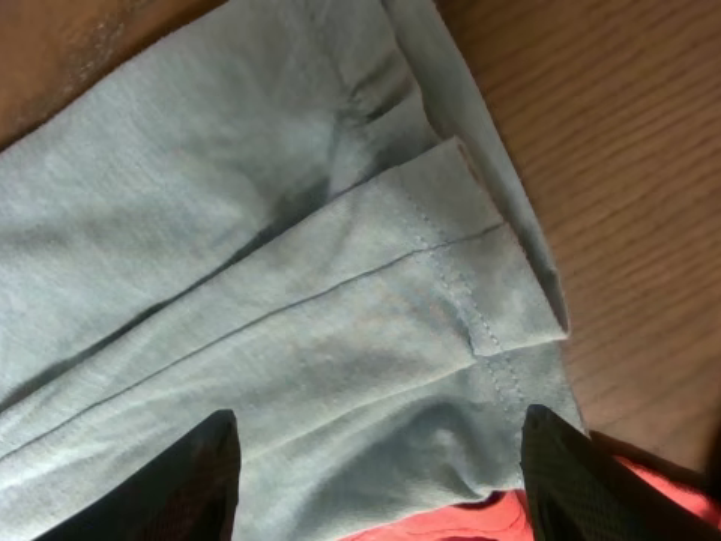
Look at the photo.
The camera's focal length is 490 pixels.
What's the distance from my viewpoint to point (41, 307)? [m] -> 0.148
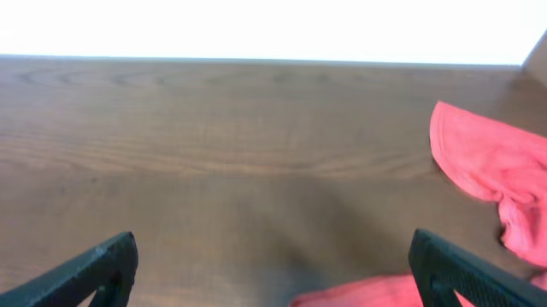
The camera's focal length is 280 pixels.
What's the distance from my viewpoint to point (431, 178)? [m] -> 0.383
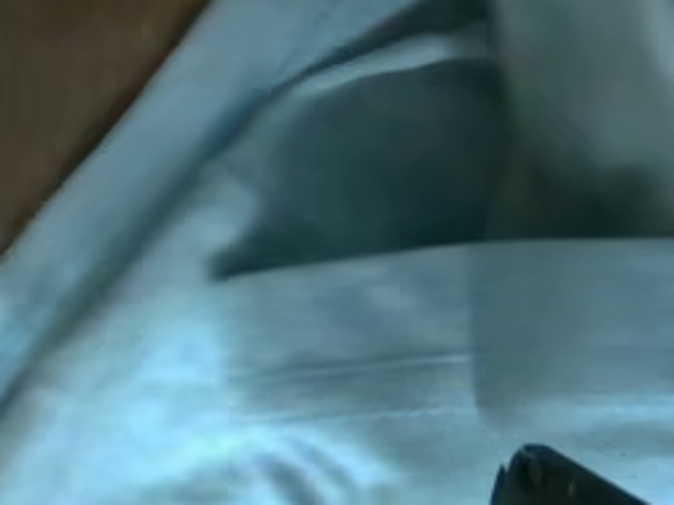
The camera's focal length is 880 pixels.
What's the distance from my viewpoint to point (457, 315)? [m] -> 0.153
